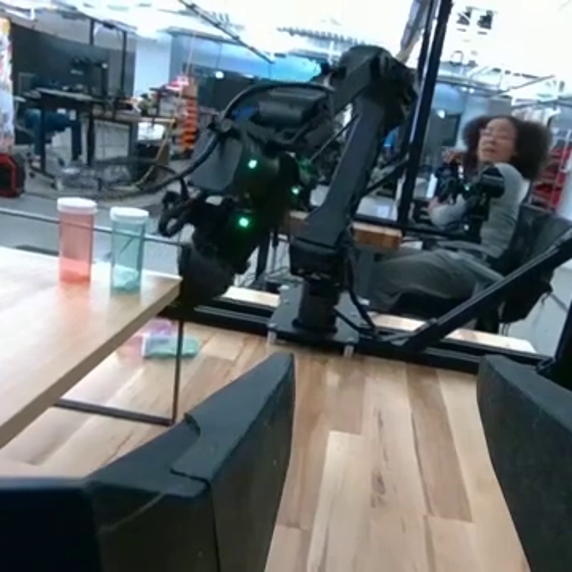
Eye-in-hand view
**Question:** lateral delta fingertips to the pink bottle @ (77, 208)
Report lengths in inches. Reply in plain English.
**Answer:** Laterally, the pink bottle @ (77, 208) lies away from the gripper tips by 8.5 in left.

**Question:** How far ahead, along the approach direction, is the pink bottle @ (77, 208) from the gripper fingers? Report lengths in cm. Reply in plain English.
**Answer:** Ignoring sideways offset, the pink bottle @ (77, 208) is ahead of the fingertips along the gripper's axis by 28.7 cm.

